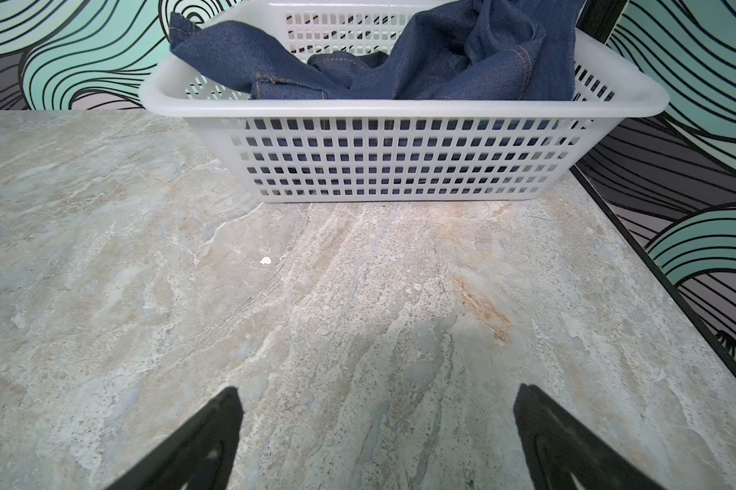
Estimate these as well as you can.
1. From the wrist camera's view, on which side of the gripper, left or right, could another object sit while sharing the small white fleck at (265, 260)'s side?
left
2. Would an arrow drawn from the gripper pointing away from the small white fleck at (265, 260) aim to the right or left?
right
